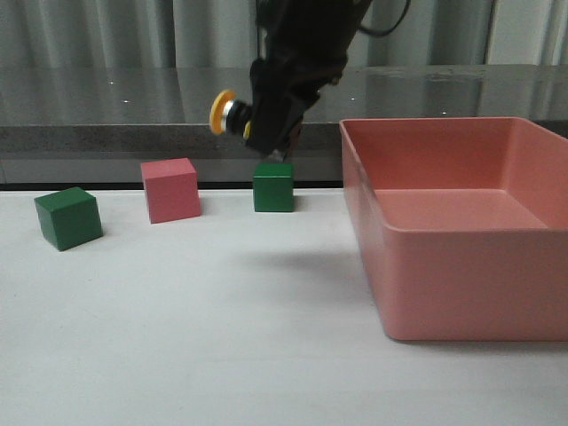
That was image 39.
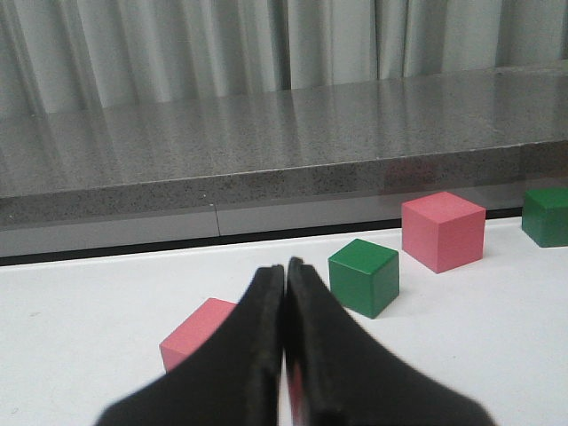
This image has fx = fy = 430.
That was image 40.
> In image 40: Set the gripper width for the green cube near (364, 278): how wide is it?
67 mm
